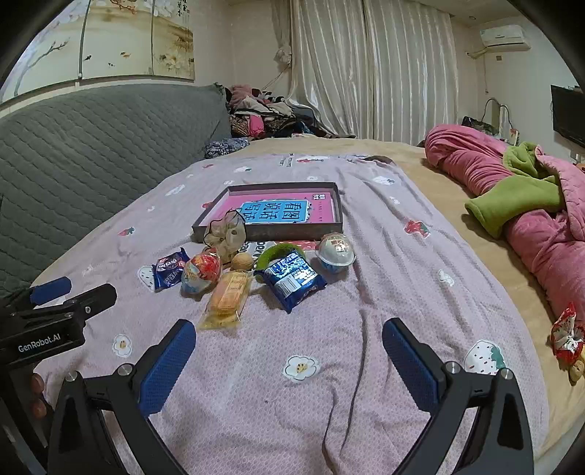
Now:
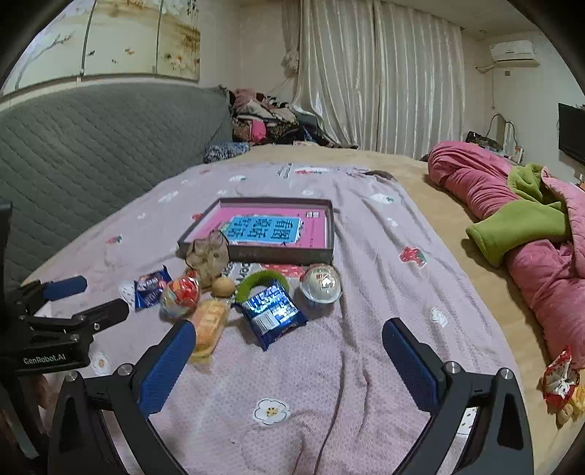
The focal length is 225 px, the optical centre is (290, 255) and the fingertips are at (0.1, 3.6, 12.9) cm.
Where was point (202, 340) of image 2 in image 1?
[229, 305]
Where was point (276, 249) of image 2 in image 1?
[289, 226]
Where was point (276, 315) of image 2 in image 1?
[298, 278]
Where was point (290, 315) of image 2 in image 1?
[311, 278]
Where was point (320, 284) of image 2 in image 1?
[336, 248]
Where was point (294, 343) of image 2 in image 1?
[315, 305]
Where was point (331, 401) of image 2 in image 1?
[356, 355]
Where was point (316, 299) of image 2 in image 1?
[333, 262]
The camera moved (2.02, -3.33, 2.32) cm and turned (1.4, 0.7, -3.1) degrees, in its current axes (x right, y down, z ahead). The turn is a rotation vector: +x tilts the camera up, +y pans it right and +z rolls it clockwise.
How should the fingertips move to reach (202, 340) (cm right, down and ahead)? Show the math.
Same point in image 1: (229, 305)
Lens distortion: too large to triangulate
Depth ~ 21.6 cm
Right of the camera ~ -9.5 cm
Down from the camera ~ 9.1 cm
From the fingertips = (right, down, depth) - fingertips = (-9.5, 9.1, 21.6) - (0.1, 3.6, 12.9) = (-9.6, 5.5, 8.7) cm
Between the fingers? no
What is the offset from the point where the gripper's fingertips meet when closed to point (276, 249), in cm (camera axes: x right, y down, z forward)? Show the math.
Same point in image 1: (289, 226)
Lens distortion: small
Without the rotation = (289, 226) rotated by (-1.4, -0.7, 3.1) degrees = (288, 231)
Parallax in y = 231 - 249 = -18 px
Pixels from centre = 231 - 255 = -24 px
Depth = (focal length * move down - pixels from centre * move ahead) / parallax = (225 * (-3.33) - (-24) * 2.32) / (-18) = (-749.25 - (-55.68)) / (-18) = -693.57 / (-18) = 38.5 cm
Right of the camera = (x - centre x) * depth / focal length = (276 - 290) * 38.5 / 225 = -2.4 cm
Down from the camera = (y - centre y) * depth / focal length = (249 - 255) * 38.5 / 225 = -1.0 cm
From the fingertips = (right, down, depth) - fingertips = (-2.4, -1.0, 38.5) - (0.1, 3.6, 12.9) = (-2.5, -4.6, 25.6) cm
Between the fingers? no
